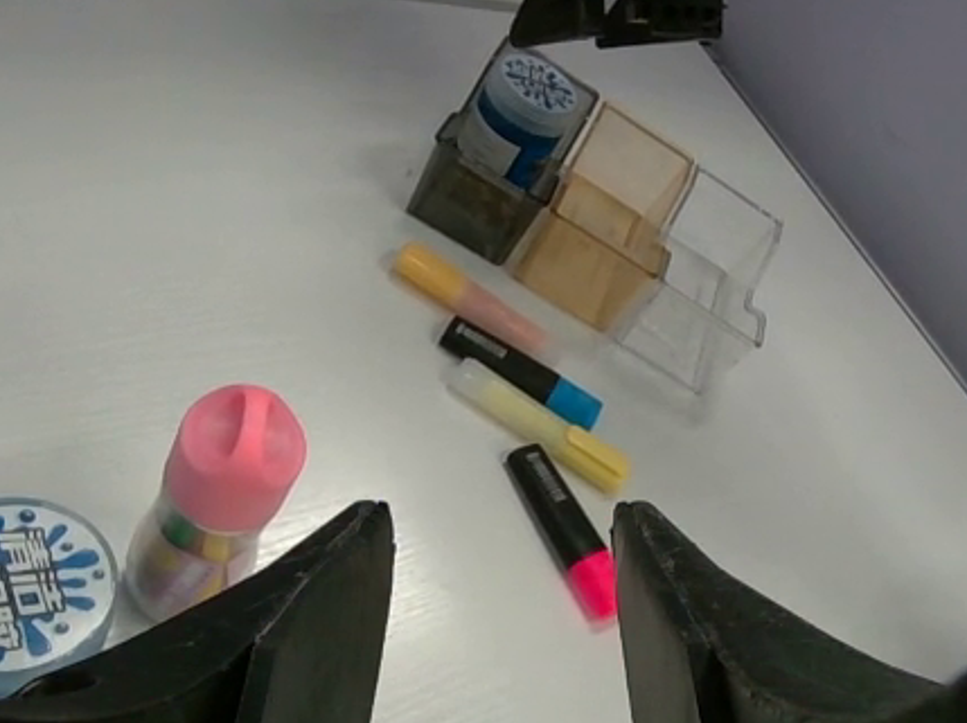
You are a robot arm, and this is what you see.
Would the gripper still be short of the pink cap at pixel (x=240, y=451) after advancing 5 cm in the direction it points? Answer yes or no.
yes
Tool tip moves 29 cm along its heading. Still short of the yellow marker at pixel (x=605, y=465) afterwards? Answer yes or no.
no
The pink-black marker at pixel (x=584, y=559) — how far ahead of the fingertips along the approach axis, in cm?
15.6
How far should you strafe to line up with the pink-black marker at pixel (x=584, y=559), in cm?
right by 3.4
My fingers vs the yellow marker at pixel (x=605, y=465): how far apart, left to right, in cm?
right by 4.8
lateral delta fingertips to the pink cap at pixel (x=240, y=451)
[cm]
left by 8.6
